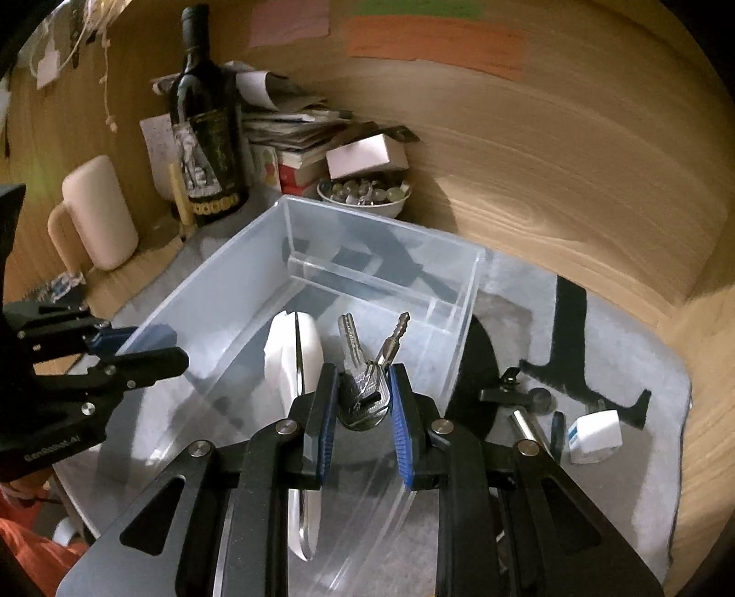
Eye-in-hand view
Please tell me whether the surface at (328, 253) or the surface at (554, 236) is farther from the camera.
the surface at (554, 236)
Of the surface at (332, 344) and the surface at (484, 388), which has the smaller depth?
the surface at (484, 388)
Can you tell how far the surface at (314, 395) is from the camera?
around 9.7cm
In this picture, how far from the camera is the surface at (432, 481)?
around 6.6cm
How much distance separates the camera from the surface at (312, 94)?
around 30.6cm
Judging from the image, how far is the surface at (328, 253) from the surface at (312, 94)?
around 25.7cm
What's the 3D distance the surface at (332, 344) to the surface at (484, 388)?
around 11.5cm
